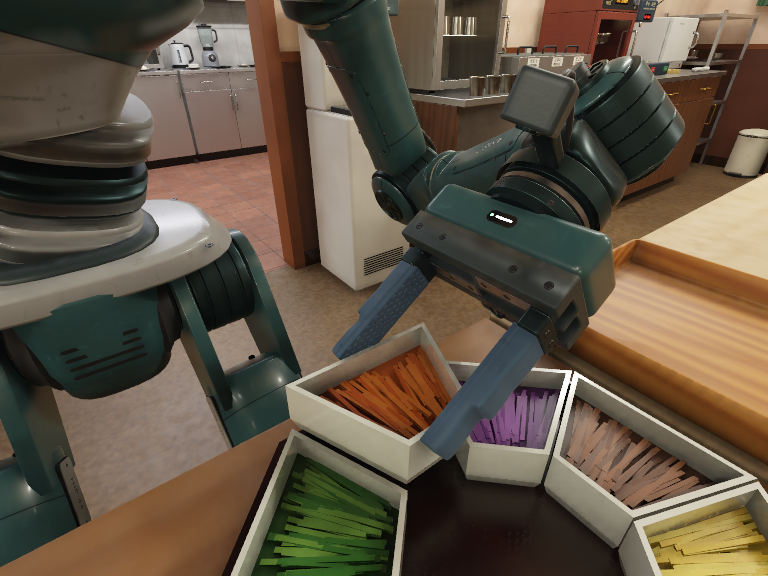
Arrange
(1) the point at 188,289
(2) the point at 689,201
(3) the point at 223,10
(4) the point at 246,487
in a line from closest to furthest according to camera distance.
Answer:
(4) the point at 246,487, (1) the point at 188,289, (2) the point at 689,201, (3) the point at 223,10

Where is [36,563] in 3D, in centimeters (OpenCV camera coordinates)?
(-19.1, 15.1, 22.4)

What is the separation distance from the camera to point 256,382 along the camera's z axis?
1.589 ft

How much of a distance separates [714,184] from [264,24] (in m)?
3.753

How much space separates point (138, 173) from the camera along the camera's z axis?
0.379m

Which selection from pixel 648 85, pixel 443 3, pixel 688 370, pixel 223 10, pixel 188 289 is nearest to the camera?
pixel 648 85

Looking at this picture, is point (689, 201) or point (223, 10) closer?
point (689, 201)

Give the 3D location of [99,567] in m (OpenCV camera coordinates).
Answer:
(-0.155, 0.152, 0.222)

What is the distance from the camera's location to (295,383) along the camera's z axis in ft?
0.753

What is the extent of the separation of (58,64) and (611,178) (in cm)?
32.0

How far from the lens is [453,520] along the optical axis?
9.07 inches

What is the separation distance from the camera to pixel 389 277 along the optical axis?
261mm

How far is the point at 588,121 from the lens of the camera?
23.1 cm

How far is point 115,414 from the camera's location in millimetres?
1348

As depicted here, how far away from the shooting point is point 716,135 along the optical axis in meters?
3.876

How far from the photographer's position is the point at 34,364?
385 millimetres

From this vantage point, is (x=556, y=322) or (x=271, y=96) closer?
(x=556, y=322)

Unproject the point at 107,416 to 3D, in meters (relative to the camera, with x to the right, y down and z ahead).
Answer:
(-0.909, 0.423, 1.341)

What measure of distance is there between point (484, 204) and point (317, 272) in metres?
1.983

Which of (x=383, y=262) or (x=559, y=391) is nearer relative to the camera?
(x=559, y=391)

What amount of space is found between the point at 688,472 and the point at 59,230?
499mm

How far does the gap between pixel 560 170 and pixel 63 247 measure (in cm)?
40.8

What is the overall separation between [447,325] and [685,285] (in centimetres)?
130.7
